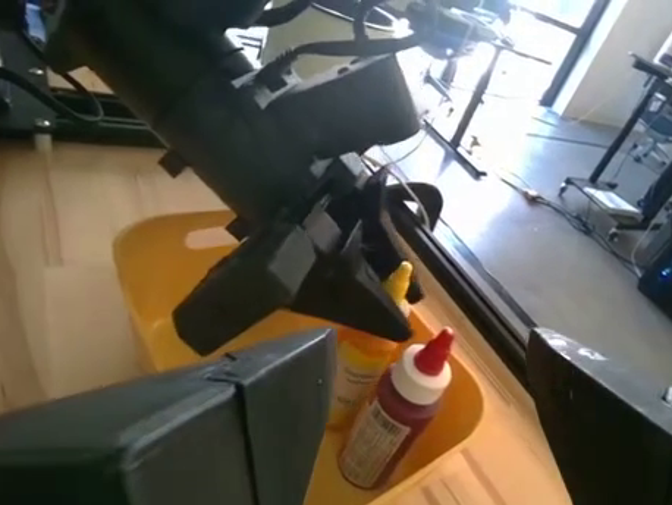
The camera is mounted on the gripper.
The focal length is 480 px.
| the bottle @ (392, 420) measured width (millimeters) | 31 |
| the bottle @ (392, 420) observed depth (millimeters) | 238 |
